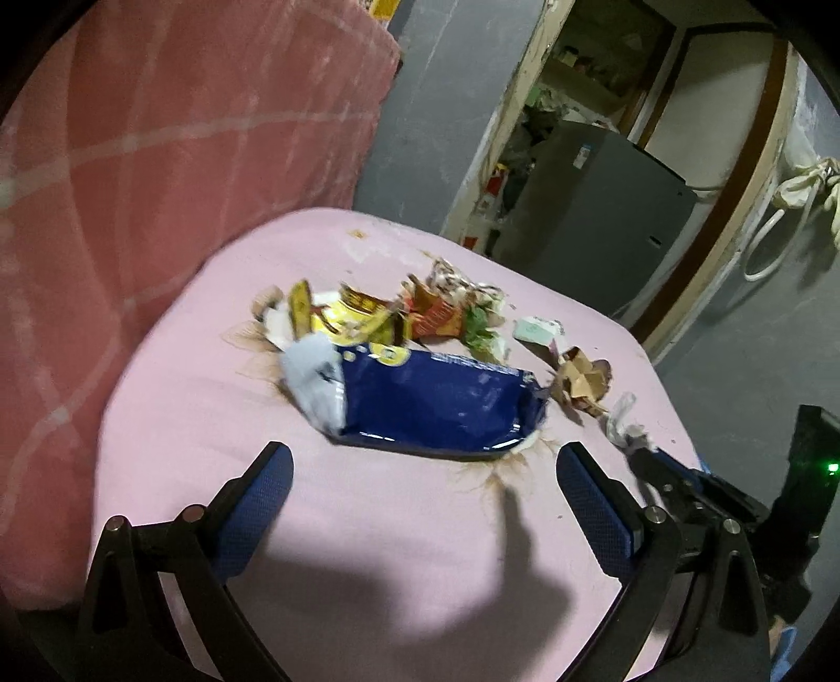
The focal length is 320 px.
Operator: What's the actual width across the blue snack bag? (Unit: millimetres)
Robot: 45 millimeters
